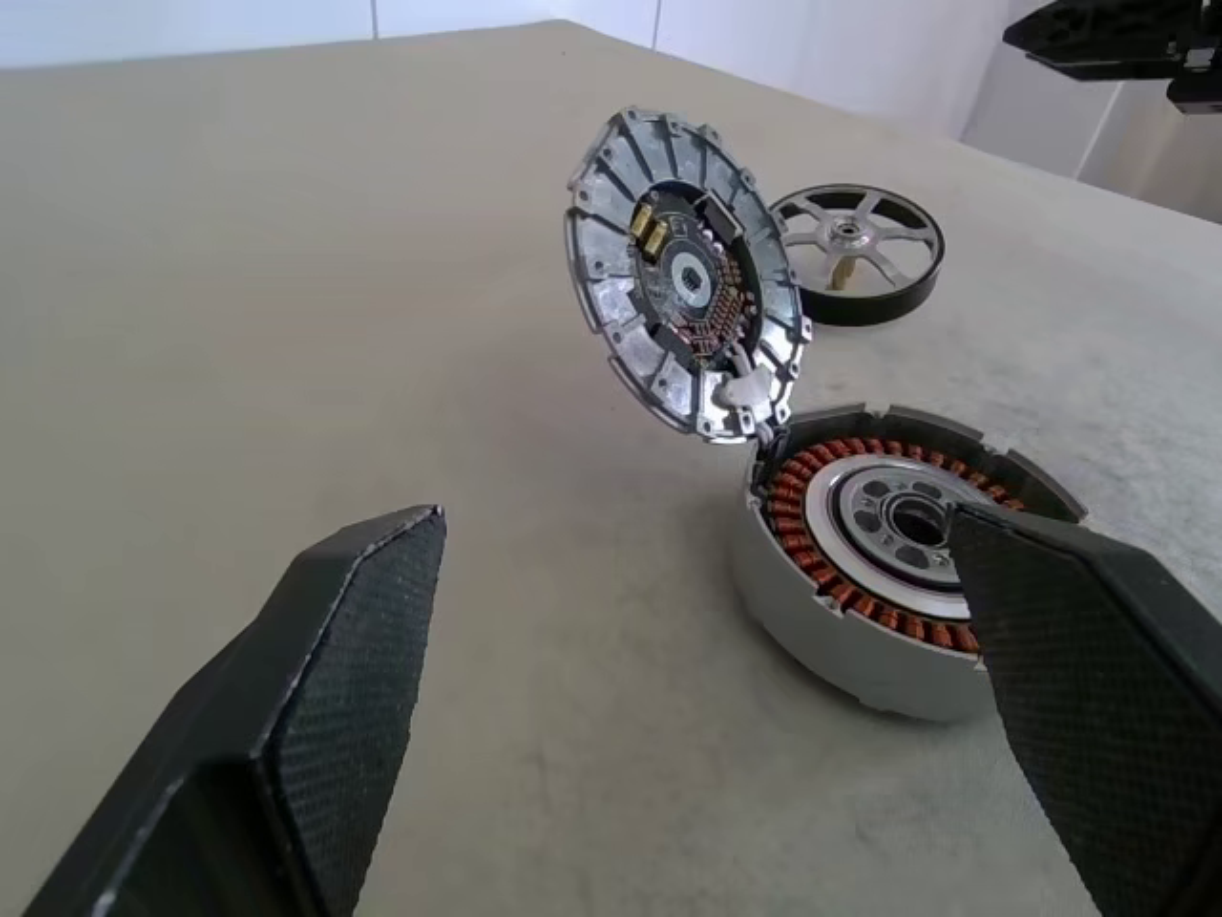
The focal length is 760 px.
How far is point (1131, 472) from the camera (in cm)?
25.5
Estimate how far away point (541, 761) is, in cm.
15.5
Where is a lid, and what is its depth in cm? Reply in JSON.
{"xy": [684, 281], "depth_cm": 19.4}
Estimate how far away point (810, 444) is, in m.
0.21
